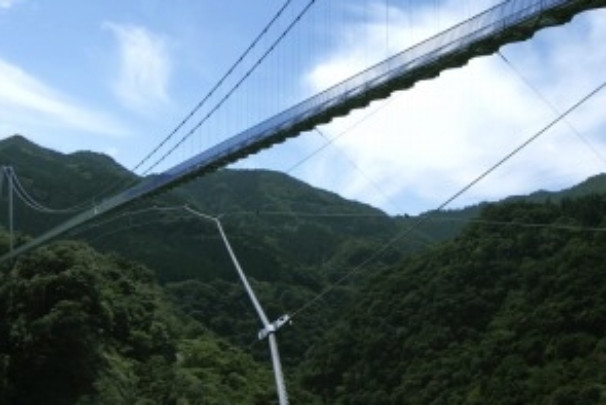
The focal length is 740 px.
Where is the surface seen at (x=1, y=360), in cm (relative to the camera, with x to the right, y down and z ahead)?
(-812, 427, 2195)

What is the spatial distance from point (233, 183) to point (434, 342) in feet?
139

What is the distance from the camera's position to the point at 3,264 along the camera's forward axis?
27450 millimetres

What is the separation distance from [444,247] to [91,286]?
90.3 ft

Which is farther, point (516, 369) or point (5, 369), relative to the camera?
point (516, 369)

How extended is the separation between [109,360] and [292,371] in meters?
22.5

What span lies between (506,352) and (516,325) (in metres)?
1.94

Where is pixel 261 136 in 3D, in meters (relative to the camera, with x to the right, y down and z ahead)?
(-0.83, -1.43, 16.13)

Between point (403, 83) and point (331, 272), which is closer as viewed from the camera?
point (403, 83)

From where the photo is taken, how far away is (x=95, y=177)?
227ft

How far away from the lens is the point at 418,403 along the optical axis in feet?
123

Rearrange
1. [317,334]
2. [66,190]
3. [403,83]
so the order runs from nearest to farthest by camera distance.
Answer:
1. [403,83]
2. [317,334]
3. [66,190]

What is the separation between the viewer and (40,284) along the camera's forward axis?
81.0ft

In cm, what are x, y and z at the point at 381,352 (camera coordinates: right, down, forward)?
(452, 839, 4225)

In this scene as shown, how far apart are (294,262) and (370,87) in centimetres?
4485

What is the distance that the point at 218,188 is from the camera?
253 feet

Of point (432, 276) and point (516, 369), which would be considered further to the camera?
point (432, 276)

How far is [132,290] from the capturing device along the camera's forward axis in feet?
101

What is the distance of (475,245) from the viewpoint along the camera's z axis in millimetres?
45702

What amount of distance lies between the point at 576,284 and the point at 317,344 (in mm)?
17019

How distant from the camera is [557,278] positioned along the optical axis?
127 ft

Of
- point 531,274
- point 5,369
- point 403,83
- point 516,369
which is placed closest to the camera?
point 403,83

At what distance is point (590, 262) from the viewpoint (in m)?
36.9
